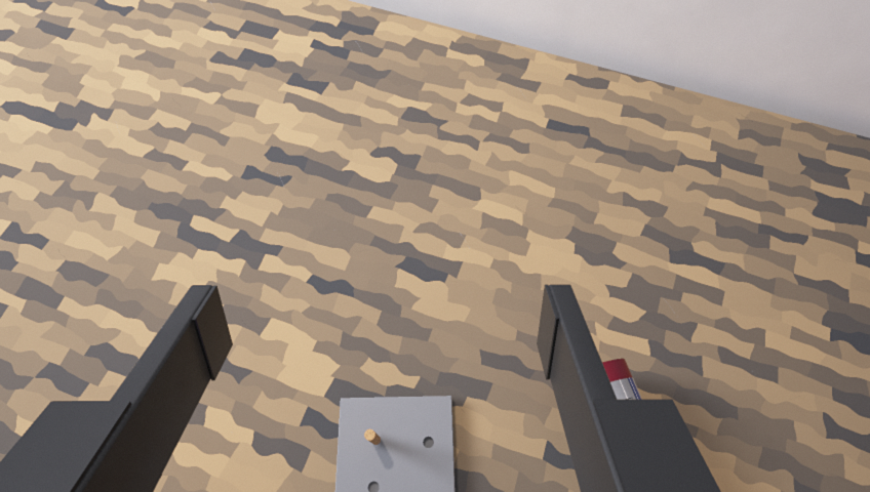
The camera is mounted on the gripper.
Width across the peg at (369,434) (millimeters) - 7 mm
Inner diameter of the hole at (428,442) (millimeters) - 9 mm
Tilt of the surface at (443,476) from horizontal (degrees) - 0°
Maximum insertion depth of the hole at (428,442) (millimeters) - 5 mm
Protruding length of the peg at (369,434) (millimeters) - 44 mm
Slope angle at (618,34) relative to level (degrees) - 90°
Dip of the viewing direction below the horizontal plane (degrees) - 65°
